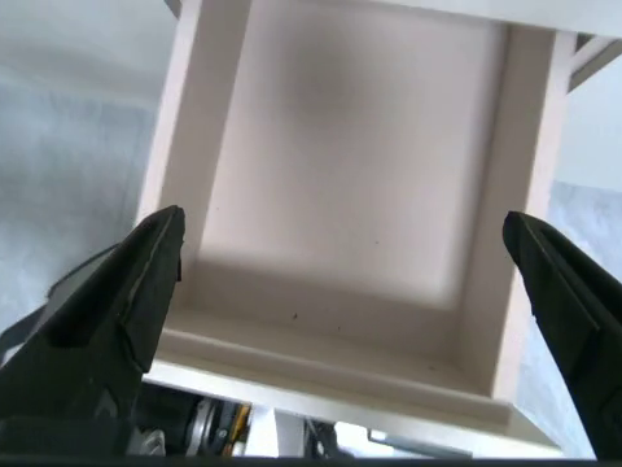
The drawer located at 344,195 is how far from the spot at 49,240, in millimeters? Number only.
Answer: 757
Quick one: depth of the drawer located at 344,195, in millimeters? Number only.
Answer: 477
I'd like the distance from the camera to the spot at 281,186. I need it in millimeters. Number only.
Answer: 484
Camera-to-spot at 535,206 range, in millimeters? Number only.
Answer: 336
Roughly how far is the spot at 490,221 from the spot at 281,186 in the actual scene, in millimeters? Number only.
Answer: 225
